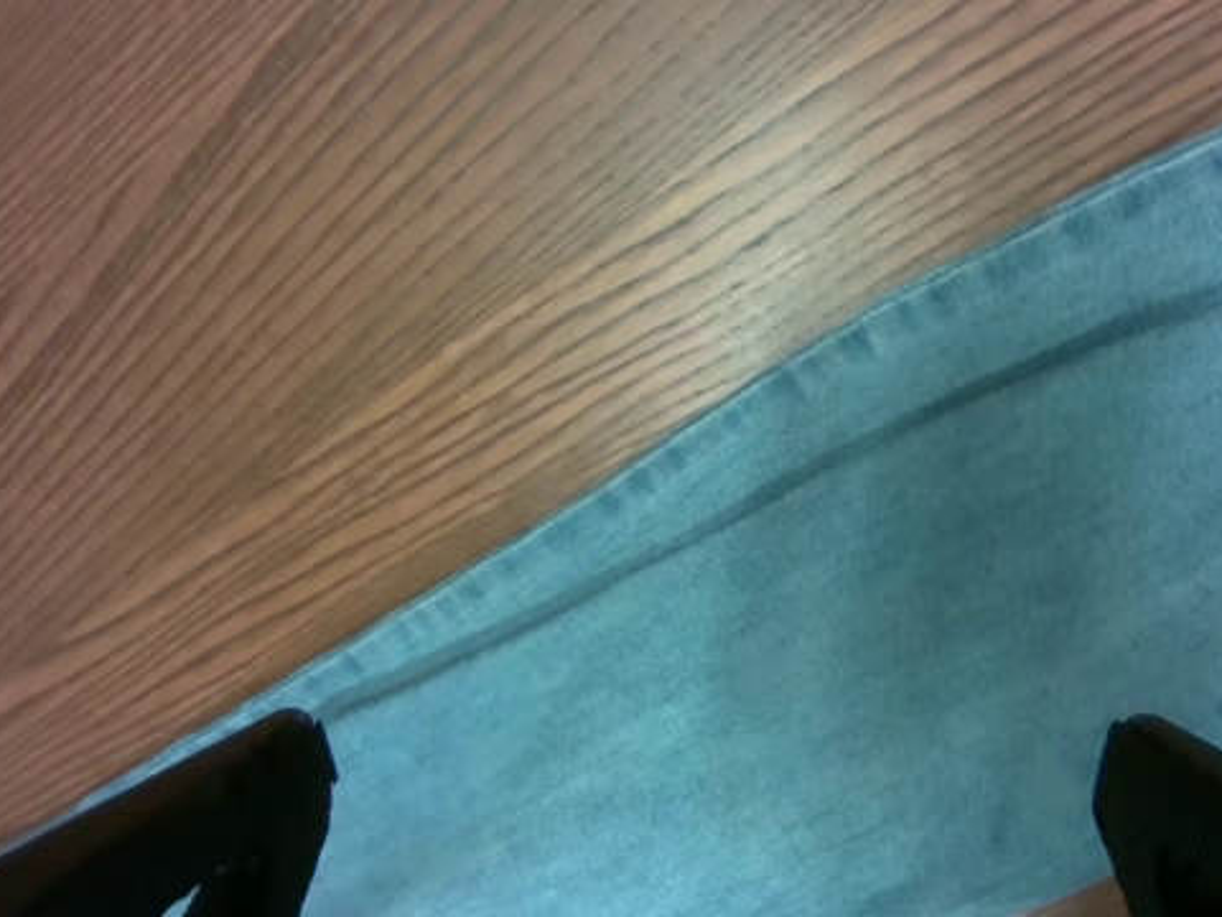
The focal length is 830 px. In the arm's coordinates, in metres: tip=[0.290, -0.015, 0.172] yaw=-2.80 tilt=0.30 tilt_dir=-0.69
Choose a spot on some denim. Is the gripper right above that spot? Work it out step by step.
Denim: pixel (1131, 485)
Going straight down, the gripper lands at: (803, 466)
Error right in the image ≈ 0.101 m
Error up in the image ≈ -0.003 m
Image right, in the arm's axes = (cos(yaw), sin(yaw)) = (cos(-2.80), sin(-2.80)) = (-0.942, -0.335)
Image up, in the arm's axes = (-sin(yaw), cos(yaw)) = (0.335, -0.942)
Move = error right × image right + error up × image up = 0.101 × (-0.942, -0.335) + (-0.003) × (0.335, -0.942) = (-0.096, -0.031) m
Target = tip + move = (0.290, -0.015) + (-0.096, -0.031) = (0.194, -0.046) m
Length of the move = √((-0.096)² + (-0.031)²) = 0.101 m
Lined up (within 0.02 m)? 0.101 ≥ 0.02, so no
